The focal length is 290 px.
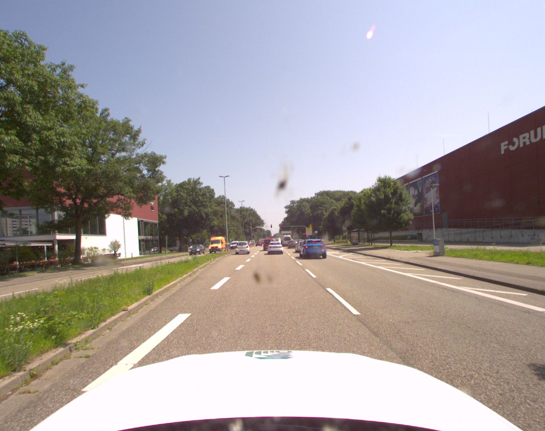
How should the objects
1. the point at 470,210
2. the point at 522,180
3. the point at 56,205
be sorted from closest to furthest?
the point at 56,205 → the point at 522,180 → the point at 470,210

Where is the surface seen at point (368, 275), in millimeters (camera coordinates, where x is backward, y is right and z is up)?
(-11501, 3829, -2396)

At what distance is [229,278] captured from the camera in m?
11.6

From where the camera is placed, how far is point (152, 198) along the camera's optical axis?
94.0ft

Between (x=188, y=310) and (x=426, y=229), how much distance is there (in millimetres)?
46468

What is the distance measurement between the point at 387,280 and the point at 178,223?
55.7 meters

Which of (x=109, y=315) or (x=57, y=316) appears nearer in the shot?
(x=57, y=316)

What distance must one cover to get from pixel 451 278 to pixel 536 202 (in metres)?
26.0

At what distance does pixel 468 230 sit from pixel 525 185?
297 inches

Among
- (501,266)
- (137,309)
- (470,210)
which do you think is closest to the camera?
(137,309)

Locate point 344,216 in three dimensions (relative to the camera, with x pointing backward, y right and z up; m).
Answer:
(-48.73, 11.93, -0.40)

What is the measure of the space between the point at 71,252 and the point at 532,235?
44952mm

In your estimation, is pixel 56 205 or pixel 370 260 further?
pixel 56 205

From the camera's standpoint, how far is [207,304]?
676 centimetres

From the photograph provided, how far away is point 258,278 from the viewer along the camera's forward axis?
461 inches

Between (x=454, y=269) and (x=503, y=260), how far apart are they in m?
3.37

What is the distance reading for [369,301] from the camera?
685 cm

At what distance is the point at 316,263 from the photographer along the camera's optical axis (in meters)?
17.9

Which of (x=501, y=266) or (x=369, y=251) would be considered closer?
(x=501, y=266)

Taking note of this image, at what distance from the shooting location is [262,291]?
853cm

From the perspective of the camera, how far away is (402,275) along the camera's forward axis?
1141cm

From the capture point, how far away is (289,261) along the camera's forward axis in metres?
20.6

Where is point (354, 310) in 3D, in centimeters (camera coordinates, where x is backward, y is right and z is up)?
(-607, 174, -199)
